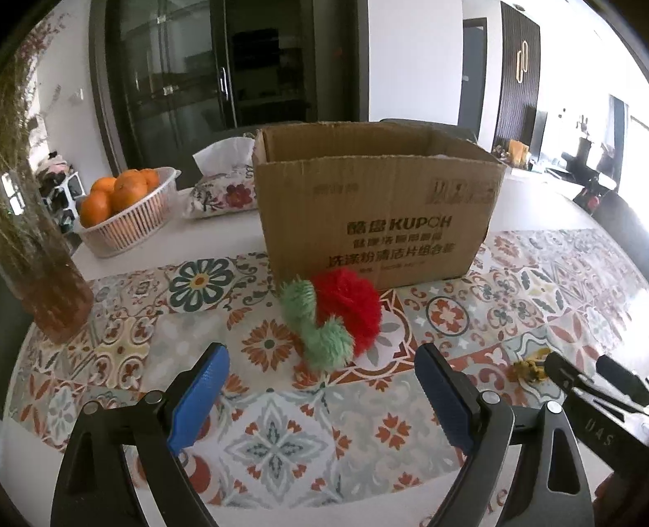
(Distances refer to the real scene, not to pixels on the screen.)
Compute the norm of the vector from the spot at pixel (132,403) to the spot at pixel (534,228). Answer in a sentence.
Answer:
The Euclidean distance from the spot at pixel (132,403) to the spot at pixel (534,228) measures 27.2 in.
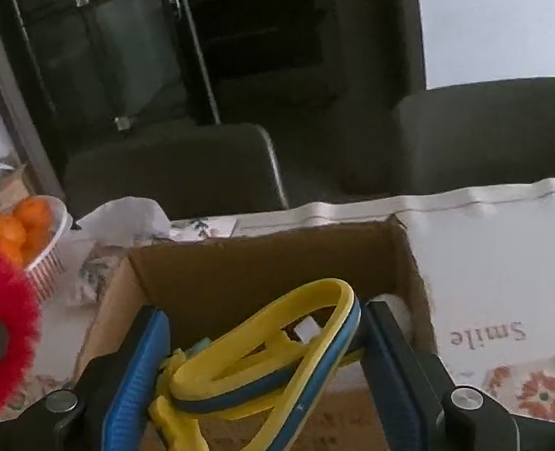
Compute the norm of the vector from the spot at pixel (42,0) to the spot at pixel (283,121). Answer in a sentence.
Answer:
The Euclidean distance from the spot at pixel (42,0) to the spot at pixel (283,121) measures 59.5 in.
